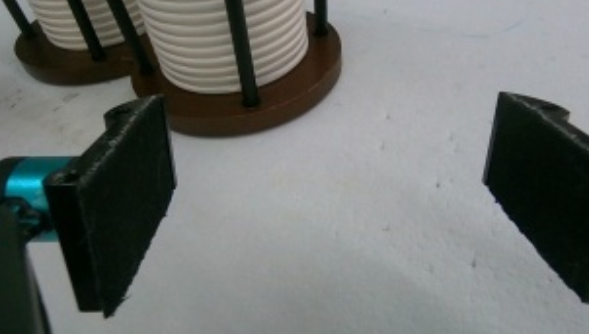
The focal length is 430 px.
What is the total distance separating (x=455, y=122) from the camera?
18.0 centimetres

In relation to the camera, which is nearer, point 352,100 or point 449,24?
point 352,100

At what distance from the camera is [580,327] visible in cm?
11.7

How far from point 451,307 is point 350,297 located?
0.096ft

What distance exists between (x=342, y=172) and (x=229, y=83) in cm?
6.4

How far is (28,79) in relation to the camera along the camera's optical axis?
240 mm

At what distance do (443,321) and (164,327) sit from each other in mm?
82

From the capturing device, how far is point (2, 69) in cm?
25.2

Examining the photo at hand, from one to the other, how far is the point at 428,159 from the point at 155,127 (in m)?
0.109

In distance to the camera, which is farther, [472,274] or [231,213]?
[231,213]

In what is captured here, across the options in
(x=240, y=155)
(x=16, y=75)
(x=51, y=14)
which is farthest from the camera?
(x=16, y=75)

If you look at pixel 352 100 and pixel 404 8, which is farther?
pixel 404 8

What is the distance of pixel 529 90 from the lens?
0.619 feet

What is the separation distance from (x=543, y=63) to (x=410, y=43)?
0.213 ft

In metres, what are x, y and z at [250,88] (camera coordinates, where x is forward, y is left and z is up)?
(0.177, 0.018, 0.033)

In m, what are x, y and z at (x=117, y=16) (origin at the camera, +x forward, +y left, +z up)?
(0.187, 0.079, 0.068)

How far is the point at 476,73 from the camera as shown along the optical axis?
202 mm

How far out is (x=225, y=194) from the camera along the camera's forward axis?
16.4 centimetres

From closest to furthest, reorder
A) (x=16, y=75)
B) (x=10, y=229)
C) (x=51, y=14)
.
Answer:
1. (x=10, y=229)
2. (x=51, y=14)
3. (x=16, y=75)

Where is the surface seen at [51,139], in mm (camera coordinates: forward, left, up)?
(199, 114, 13)

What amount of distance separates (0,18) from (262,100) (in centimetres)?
24.9

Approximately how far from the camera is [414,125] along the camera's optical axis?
0.180m

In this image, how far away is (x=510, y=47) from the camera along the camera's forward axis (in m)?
0.214
